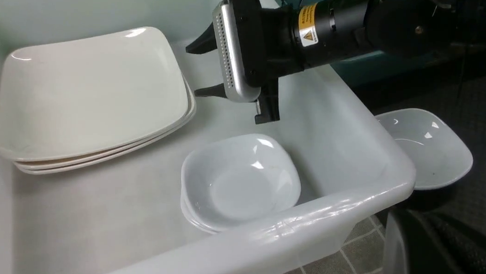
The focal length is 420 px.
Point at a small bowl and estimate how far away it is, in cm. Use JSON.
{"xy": [241, 187], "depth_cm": 49.1}
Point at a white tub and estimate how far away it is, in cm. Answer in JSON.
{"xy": [81, 229], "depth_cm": 47.0}
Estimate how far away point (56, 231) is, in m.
0.47
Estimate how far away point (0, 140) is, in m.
0.51
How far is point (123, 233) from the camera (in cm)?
46.6
